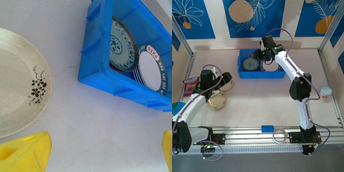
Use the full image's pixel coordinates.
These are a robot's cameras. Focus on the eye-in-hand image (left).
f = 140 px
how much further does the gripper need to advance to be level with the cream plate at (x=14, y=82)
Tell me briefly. About 0.118 metres along the axis.
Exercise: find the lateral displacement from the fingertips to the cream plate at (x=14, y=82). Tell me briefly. Close to 0.135 metres to the left.
